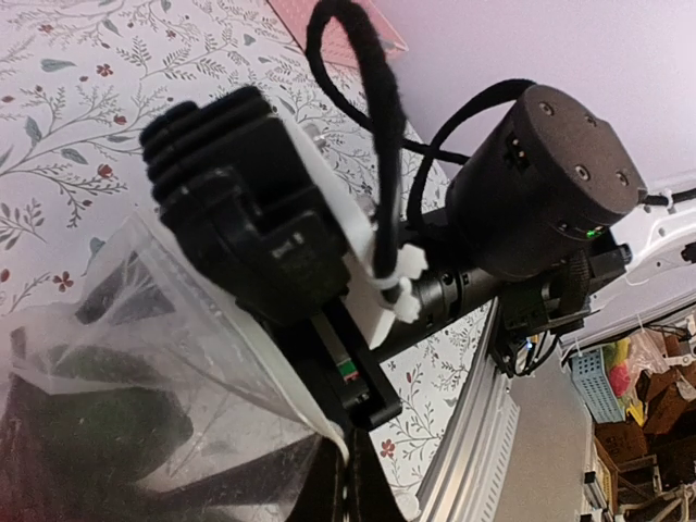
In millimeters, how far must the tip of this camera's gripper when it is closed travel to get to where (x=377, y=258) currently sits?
55

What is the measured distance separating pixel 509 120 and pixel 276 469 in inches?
8.86

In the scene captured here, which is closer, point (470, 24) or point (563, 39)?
point (563, 39)

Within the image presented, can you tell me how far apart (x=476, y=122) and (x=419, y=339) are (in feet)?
1.926

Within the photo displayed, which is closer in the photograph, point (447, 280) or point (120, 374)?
point (447, 280)

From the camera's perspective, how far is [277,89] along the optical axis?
1.330ft

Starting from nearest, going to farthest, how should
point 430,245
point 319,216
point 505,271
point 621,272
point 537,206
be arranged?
point 319,216 < point 537,206 < point 505,271 < point 430,245 < point 621,272

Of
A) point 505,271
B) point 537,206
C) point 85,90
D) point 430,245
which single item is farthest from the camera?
point 85,90

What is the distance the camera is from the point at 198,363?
202mm

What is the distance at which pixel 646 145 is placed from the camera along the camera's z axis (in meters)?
0.487

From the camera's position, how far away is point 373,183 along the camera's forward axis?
1.495 feet

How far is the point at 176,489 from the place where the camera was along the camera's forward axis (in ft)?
0.532

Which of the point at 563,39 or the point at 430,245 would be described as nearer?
the point at 430,245

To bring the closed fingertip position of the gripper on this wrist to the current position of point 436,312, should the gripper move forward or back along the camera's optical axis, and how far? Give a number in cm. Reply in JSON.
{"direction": "forward", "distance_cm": 5.8}

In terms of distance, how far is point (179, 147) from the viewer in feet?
0.177

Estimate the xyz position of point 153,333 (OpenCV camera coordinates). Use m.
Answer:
(-0.111, 0.045, 0.193)

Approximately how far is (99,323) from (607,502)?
102.3 centimetres

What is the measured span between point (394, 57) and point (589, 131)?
22.86 inches

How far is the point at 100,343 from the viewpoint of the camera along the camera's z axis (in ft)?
0.570

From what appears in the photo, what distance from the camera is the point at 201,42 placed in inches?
13.69

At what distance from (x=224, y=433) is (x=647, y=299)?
0.818 m

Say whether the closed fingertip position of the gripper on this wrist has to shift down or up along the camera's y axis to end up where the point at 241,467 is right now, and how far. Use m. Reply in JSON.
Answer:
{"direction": "down", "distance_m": 0.074}

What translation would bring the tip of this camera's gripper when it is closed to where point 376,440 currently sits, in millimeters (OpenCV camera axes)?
(27, 105, 194)

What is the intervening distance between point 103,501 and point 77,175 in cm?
20.4

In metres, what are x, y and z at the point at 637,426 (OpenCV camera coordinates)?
(2.995, 1.746, 2.682)

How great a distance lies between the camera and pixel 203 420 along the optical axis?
19.0 cm

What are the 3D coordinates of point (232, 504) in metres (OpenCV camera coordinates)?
(-0.065, 0.144, 0.175)
